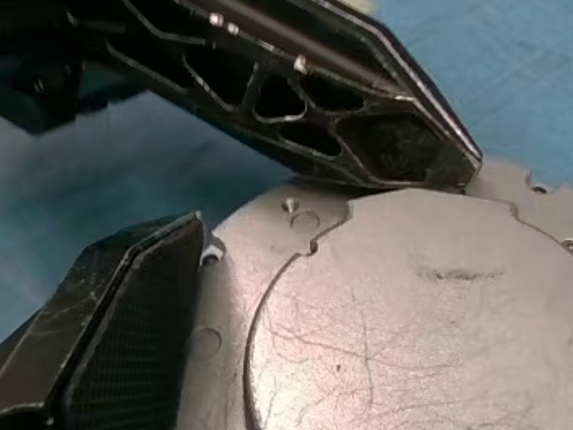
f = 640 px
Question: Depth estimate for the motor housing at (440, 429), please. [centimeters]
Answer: 7.6 cm

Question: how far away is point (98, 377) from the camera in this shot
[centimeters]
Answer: 6.7 cm

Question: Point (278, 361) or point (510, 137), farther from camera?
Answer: point (510, 137)

